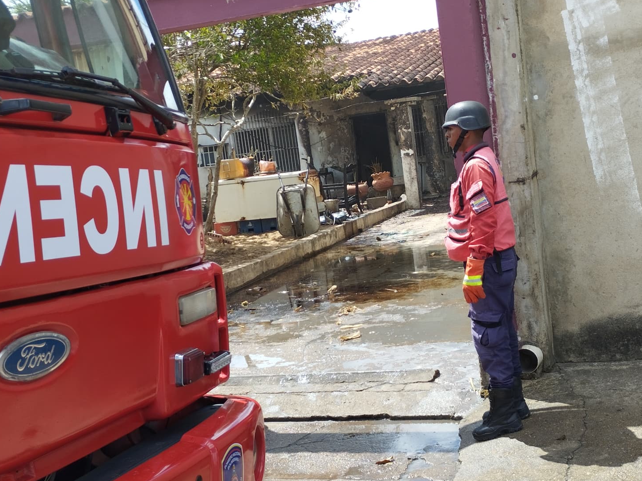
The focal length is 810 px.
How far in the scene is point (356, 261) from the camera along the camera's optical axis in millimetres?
11651

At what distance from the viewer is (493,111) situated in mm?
4705

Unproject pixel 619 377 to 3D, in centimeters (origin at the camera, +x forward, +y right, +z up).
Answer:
(454, 168, -78)

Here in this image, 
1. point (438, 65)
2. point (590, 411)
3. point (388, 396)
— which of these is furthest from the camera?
point (438, 65)

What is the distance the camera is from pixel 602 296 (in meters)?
4.83

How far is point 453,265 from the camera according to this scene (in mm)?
10026

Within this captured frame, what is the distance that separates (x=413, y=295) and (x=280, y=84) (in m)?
5.05

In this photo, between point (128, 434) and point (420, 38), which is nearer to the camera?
point (128, 434)

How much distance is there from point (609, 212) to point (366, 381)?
75.1 inches

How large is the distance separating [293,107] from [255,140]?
1.29 metres

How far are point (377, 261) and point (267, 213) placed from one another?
389 centimetres

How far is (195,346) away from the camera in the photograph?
244 centimetres

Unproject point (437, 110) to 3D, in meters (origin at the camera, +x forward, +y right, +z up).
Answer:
(19.54, 2.83, 3.14)

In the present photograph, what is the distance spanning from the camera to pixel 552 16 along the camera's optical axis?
15.6 feet

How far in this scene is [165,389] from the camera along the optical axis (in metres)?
2.28

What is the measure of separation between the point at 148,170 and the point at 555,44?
327 cm

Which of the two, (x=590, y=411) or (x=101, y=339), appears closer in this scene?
(x=101, y=339)

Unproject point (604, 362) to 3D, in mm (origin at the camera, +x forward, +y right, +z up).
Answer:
(4866, 1713, -741)

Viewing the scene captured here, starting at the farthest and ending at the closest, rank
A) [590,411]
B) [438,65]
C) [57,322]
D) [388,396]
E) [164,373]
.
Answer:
[438,65], [388,396], [590,411], [164,373], [57,322]

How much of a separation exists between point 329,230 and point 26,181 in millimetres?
12312

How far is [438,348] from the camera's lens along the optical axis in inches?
241

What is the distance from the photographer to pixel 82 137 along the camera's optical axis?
2.01m

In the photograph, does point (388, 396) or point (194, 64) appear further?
point (194, 64)
